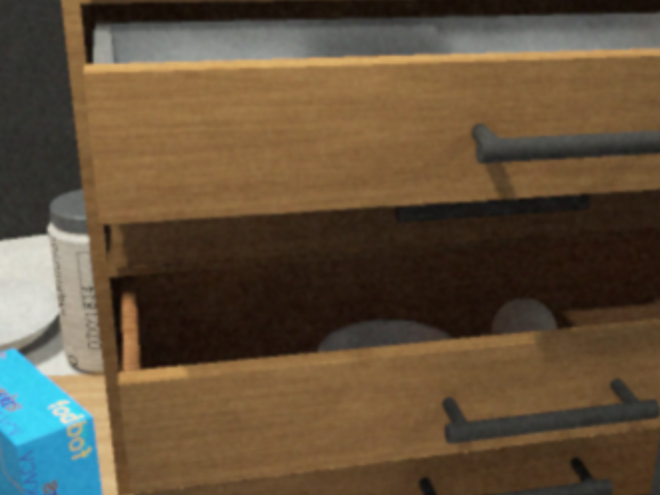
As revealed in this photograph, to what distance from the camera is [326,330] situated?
2.352ft

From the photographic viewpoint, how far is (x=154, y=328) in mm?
696

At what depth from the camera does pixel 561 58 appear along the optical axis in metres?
0.473

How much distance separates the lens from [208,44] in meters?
0.608

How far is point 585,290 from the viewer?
0.751 meters

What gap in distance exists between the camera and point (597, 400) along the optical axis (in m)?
0.583

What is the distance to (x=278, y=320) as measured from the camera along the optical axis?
71.2cm

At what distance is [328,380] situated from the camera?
1.780ft
